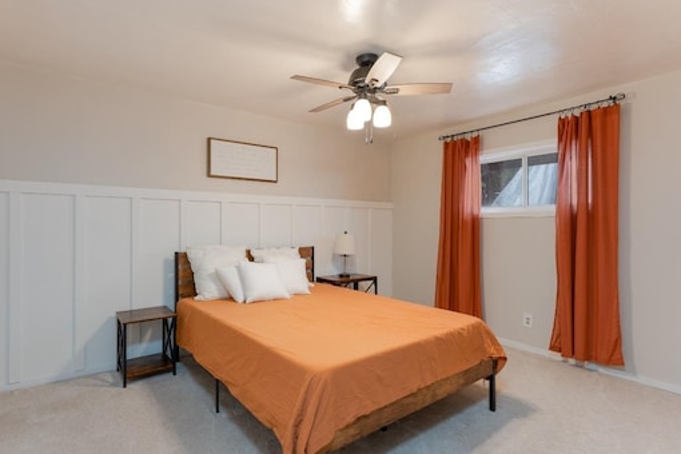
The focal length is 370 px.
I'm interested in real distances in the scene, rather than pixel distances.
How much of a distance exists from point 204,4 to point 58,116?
71.7 inches

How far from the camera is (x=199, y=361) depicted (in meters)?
2.66

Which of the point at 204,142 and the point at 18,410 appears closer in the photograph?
the point at 18,410

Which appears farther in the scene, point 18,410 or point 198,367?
point 198,367

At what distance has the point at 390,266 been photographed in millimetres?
5424

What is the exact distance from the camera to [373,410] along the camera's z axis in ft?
6.19

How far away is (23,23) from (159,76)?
956mm

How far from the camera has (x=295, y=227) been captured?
14.2 feet

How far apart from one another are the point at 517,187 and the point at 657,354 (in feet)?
6.04

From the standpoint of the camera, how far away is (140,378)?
292 centimetres

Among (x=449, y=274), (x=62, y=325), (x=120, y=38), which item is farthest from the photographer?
(x=449, y=274)

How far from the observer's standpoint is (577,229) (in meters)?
3.53

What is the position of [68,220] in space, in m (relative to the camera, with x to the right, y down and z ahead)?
(-2.26, -0.05, 2.88)

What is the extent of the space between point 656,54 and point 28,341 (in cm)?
510

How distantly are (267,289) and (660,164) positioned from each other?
11.1ft

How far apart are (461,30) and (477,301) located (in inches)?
117

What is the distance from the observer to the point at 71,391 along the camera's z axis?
267 centimetres

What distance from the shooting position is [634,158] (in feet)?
11.0

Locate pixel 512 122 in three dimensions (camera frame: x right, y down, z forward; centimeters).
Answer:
(181, -113, 411)

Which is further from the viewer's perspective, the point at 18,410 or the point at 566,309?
the point at 566,309

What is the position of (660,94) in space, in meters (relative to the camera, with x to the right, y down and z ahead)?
(2.56, -1.08, 3.20)

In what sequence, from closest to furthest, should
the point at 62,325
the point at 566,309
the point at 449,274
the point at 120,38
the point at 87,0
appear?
1. the point at 87,0
2. the point at 120,38
3. the point at 62,325
4. the point at 566,309
5. the point at 449,274

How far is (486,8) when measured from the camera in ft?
6.94
